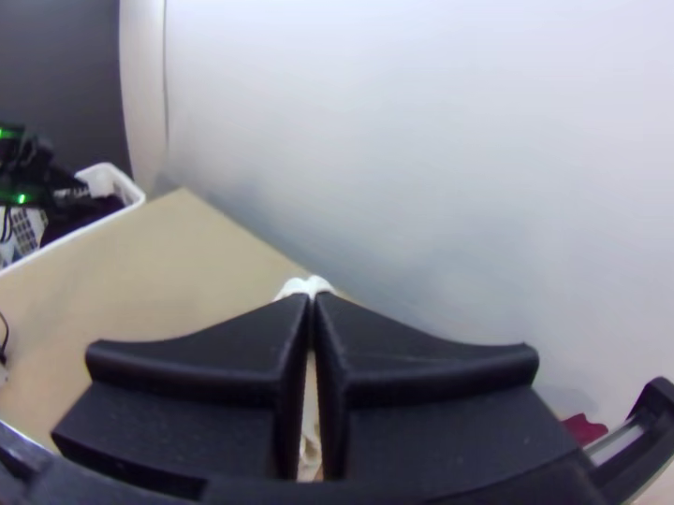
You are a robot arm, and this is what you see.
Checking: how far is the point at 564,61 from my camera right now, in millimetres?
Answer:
Around 324 millimetres.
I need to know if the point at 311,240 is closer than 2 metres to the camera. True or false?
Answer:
True.
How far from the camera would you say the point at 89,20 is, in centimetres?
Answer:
Around 86.1 centimetres.
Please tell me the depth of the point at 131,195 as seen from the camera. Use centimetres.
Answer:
Around 81.0 centimetres.
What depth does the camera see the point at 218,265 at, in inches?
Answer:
Around 25.9 inches.
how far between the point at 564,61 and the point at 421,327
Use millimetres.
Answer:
Around 633 millimetres.
